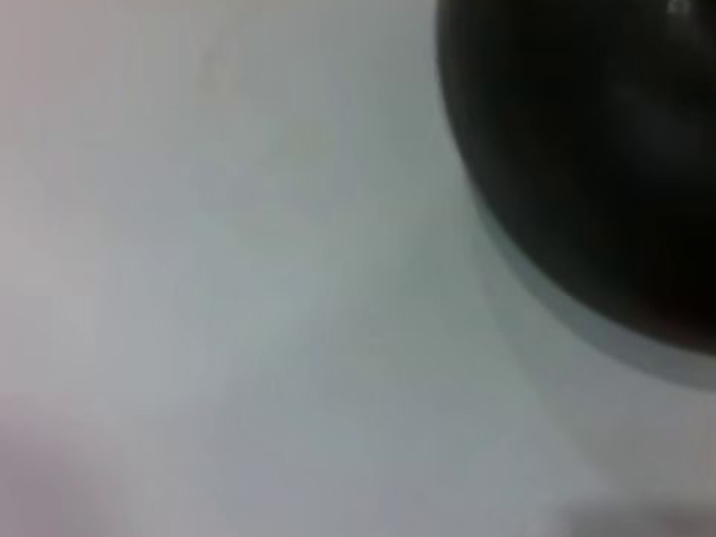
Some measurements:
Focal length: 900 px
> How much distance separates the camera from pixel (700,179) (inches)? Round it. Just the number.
6
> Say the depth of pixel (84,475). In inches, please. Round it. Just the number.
8
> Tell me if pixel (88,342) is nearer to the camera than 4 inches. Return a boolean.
false
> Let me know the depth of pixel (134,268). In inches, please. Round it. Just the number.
8
